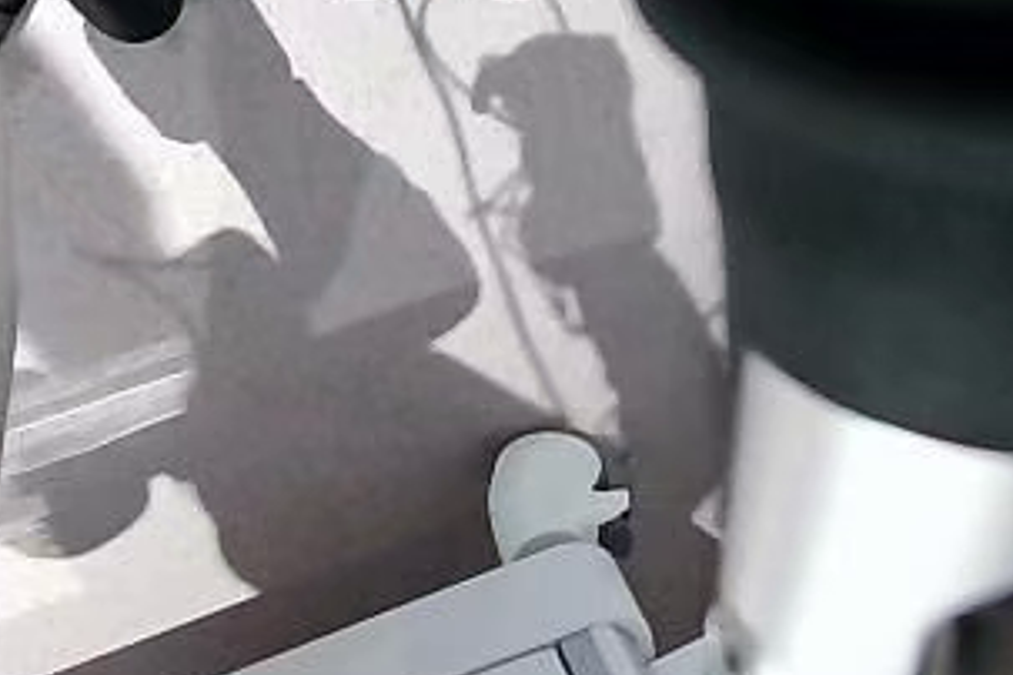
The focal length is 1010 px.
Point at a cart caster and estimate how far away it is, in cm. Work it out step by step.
Pixel: (543, 492)
Edges: (489, 504), (601, 480)
Apparent span = sqrt((601 - 489)^2 + (504 - 480)^2) = 115 px
Actual span: about 9.0 cm
Depth = focal length * actual span / apparent span = 1010 * 9.0 / 115 = 79.0 cm
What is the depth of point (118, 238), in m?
0.707
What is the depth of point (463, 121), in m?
0.717
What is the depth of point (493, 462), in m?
0.810
